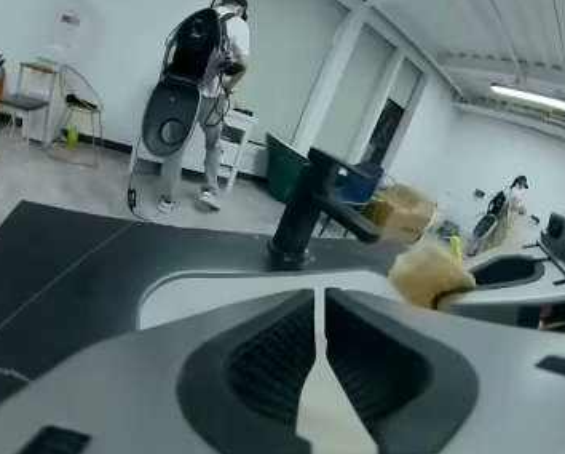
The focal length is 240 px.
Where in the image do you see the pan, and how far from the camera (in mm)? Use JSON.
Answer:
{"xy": [508, 272], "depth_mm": 161}

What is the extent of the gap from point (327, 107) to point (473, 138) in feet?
10.369

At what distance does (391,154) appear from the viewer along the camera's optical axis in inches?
149.47

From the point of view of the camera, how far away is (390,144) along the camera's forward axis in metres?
3.807

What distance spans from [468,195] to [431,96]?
78.83 inches

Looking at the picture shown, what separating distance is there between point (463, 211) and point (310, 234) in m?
4.695

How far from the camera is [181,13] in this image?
173.7 centimetres

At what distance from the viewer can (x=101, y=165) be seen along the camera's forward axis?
1.896 metres

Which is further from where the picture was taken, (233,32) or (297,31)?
(297,31)

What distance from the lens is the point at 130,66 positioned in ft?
6.018

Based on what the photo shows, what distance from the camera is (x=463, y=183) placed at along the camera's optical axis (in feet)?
12.317

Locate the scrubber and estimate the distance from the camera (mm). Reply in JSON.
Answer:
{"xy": [434, 274], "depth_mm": 157}

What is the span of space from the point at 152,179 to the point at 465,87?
5.263 m

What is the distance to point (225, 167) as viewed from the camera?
2374 millimetres

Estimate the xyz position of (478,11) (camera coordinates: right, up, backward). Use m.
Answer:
(2.158, 2.293, -1.441)

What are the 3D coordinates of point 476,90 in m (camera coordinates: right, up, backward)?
(3.628, 2.411, -3.130)

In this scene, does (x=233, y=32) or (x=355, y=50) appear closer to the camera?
(x=233, y=32)

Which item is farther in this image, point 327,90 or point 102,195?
point 327,90

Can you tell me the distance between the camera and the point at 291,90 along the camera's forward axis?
275.7 centimetres
